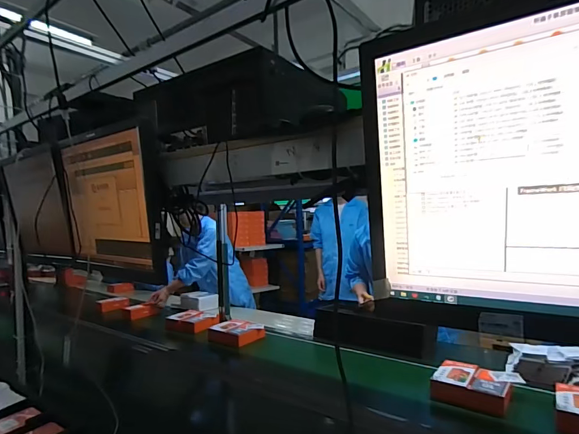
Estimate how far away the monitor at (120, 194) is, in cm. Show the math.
Edge pixels: (133, 124), (157, 284)
Real size ~ 35.8 cm
Size in pixels = sqrt((157 - 133)**2 + (284 - 124)**2) = 162 px
Focal length ~ 380 px
Depth = focal length * real size / size in pixels = 380 * 35.8 / 162 = 84.0 cm
